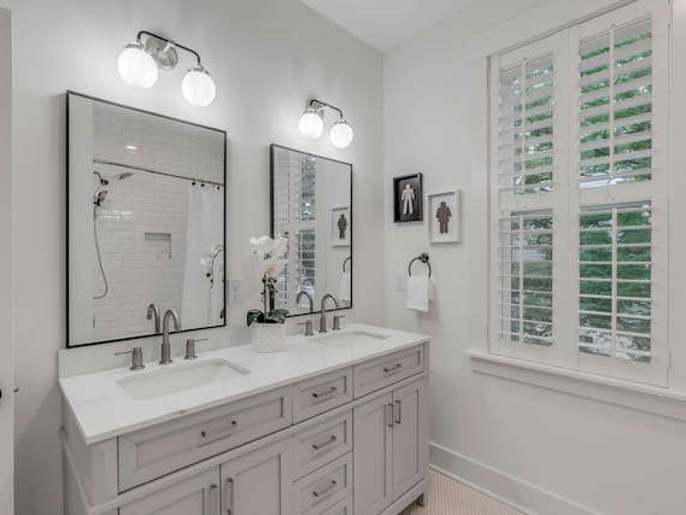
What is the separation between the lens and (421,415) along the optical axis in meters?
1.98

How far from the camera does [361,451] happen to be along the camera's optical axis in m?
1.62

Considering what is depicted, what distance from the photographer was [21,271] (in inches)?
48.5

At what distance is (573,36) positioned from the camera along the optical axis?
181 cm

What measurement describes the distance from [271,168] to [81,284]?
40.6 inches

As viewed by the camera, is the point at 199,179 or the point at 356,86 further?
the point at 356,86

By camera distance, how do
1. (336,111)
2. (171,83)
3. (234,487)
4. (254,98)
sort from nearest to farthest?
(234,487)
(171,83)
(254,98)
(336,111)

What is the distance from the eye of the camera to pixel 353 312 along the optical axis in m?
2.45

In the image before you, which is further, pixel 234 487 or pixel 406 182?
pixel 406 182

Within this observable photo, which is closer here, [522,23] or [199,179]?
[199,179]

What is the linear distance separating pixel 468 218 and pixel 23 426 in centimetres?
222

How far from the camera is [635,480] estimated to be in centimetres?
169

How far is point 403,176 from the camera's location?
2501 millimetres

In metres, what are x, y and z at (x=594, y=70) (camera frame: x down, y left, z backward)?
(-0.87, -1.16, -1.78)

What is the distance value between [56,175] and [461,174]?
6.51 ft

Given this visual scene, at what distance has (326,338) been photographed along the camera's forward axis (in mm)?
2086

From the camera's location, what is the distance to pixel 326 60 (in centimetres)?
228

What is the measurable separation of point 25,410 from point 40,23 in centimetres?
135

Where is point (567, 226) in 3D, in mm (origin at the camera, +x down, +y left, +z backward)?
(-150, -1071, -1833)

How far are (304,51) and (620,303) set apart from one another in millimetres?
2061

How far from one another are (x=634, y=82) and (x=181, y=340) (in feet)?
7.35

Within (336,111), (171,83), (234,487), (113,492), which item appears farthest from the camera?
(336,111)

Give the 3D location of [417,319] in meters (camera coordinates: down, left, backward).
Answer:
(0.40, -0.49, -2.47)
